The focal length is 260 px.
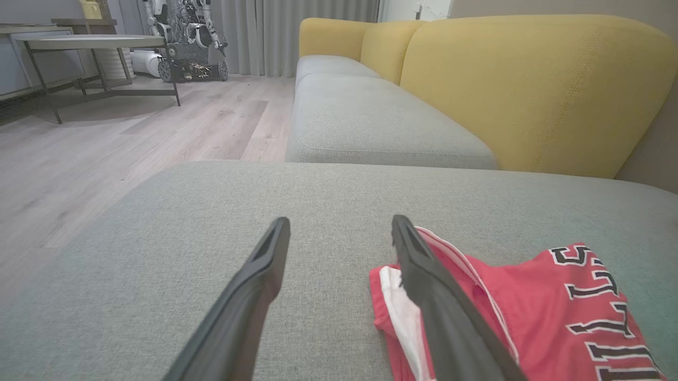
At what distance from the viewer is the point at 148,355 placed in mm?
177

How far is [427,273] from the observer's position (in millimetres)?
76

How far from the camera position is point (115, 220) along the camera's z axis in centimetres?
30.3

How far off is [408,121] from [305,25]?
7.746ft

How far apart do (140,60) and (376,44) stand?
252.1cm

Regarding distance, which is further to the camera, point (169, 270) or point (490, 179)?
point (490, 179)

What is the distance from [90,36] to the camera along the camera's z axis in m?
1.439

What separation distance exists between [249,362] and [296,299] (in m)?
0.161

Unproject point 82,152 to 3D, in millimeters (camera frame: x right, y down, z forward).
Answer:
(-1234, -238, 1193)

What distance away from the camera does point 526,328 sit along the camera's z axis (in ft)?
0.581

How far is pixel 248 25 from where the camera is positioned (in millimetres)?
3072

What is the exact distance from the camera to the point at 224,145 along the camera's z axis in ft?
4.555

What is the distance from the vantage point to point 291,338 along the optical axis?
7.57 inches

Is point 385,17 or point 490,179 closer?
point 490,179

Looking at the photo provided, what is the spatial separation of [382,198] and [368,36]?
7.906 ft

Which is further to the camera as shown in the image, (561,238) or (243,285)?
(561,238)

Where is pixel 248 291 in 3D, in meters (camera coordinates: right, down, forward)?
(-0.024, 0.024, 0.069)
